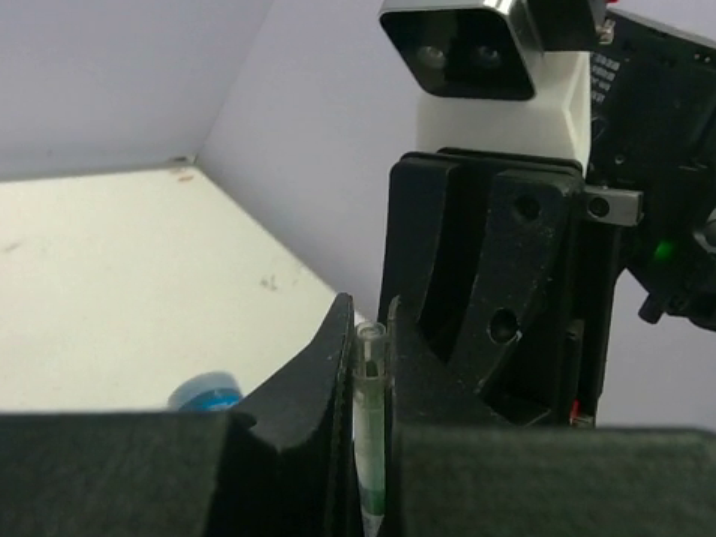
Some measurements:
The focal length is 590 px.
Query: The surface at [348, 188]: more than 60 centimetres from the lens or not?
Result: yes
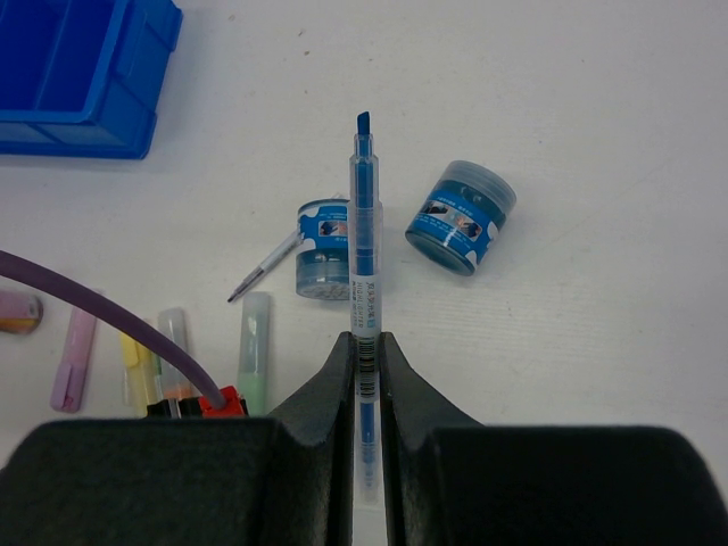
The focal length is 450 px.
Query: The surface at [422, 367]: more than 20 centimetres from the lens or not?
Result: yes
